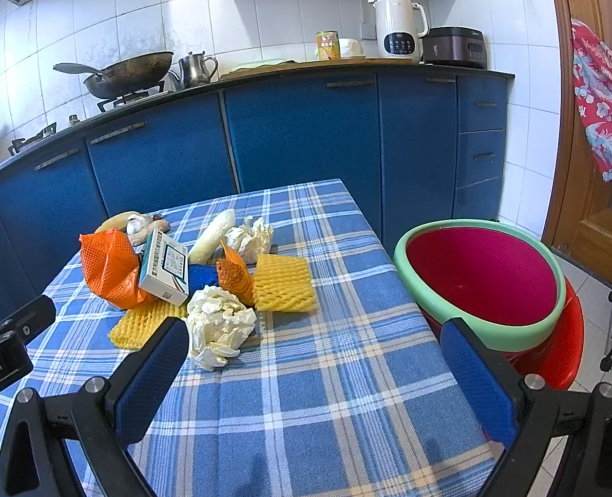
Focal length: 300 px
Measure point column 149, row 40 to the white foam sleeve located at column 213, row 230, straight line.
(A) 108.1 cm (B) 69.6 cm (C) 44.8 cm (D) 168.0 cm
A
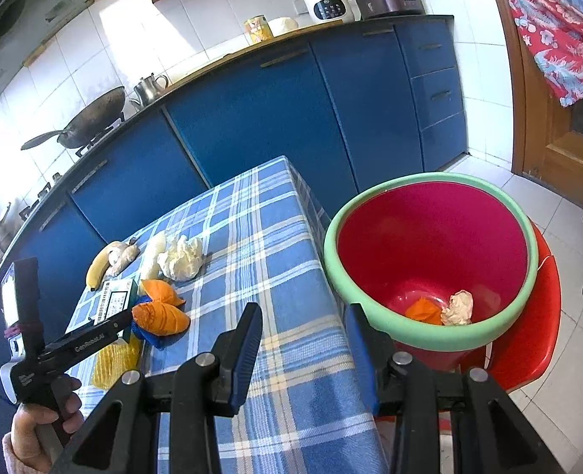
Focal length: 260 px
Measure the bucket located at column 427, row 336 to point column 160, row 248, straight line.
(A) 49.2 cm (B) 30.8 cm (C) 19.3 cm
B
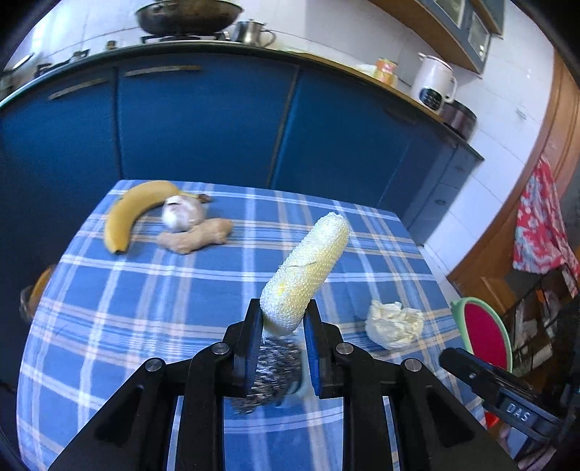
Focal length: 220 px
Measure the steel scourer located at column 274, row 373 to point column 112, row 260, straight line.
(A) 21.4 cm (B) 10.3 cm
A
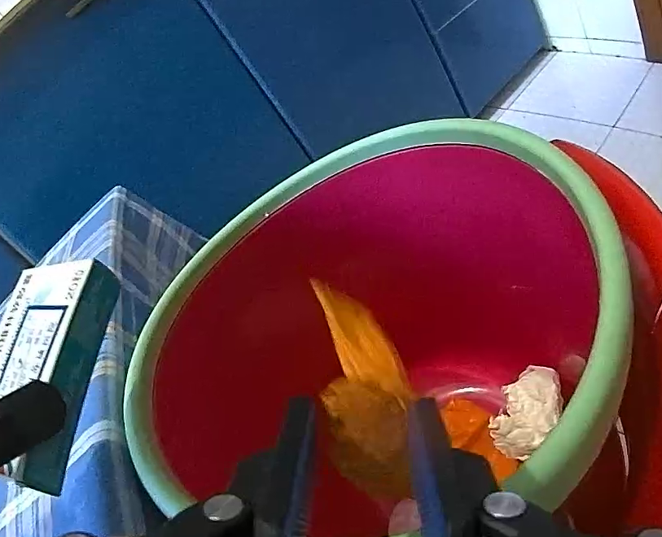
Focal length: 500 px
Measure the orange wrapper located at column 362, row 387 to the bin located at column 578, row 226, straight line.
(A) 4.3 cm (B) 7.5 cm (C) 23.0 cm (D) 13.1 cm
D
